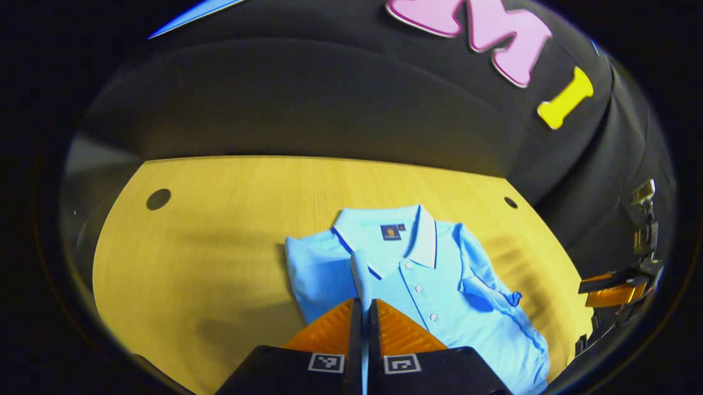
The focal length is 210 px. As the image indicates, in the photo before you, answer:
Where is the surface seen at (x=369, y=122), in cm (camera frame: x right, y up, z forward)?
(2.8, 14.7, 33.0)

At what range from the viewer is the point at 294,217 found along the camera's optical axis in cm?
28.8

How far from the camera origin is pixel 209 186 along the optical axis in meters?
0.300

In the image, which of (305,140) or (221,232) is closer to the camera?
(221,232)

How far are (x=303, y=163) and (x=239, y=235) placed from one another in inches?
8.33

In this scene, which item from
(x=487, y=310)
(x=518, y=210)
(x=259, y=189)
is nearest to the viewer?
(x=487, y=310)

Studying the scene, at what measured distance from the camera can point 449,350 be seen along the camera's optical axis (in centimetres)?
5.5

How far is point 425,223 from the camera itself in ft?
1.012

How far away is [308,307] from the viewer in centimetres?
18.0

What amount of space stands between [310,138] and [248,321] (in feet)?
1.080

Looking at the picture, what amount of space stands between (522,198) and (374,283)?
64.9 cm

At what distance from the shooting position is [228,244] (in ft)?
0.746

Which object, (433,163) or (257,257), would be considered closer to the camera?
(257,257)

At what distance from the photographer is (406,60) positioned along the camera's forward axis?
22.0cm

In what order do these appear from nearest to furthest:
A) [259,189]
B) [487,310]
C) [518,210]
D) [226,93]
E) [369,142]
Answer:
[487,310] → [226,93] → [259,189] → [369,142] → [518,210]

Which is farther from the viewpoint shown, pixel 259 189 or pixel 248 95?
pixel 259 189

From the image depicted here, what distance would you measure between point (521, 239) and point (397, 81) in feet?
1.487

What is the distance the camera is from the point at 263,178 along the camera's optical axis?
344mm

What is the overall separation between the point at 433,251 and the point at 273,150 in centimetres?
34.3

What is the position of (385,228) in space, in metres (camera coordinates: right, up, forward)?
(0.049, -0.053, 0.296)

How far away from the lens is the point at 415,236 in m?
0.286

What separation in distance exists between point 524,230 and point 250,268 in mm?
582

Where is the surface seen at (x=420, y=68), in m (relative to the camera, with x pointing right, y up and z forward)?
(0.095, 0.220, 0.233)
